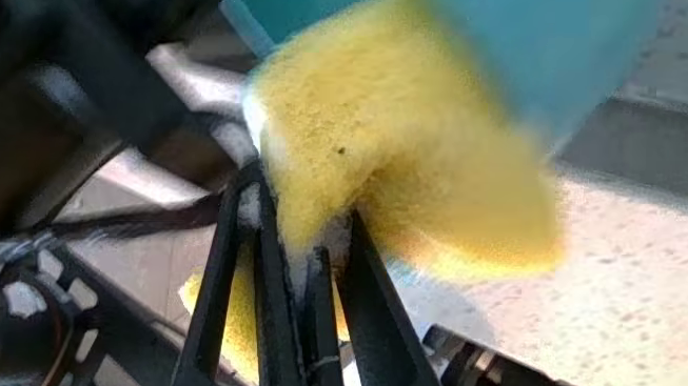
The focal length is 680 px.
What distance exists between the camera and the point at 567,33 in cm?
11.8

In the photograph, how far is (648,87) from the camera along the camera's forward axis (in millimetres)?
522

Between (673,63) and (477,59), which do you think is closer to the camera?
(477,59)

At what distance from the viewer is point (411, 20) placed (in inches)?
4.10

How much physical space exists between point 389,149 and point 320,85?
0.014 m

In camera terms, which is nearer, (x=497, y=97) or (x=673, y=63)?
(x=497, y=97)

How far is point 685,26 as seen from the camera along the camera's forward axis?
1.664ft

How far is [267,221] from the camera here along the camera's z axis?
0.100m

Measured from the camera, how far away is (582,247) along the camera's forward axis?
0.346 metres

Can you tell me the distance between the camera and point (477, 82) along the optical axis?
111mm

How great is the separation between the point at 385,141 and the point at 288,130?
14 millimetres

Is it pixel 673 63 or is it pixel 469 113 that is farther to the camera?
pixel 673 63

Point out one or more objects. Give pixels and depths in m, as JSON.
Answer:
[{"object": "yellow sponge", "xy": [387, 127], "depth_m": 0.102}]

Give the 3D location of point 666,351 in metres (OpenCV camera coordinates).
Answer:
(0.146, 0.074, 0.339)

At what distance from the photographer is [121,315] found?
1.808ft

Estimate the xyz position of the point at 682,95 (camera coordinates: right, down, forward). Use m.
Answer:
(0.228, -0.067, 0.513)

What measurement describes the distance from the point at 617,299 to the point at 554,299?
1.11 inches
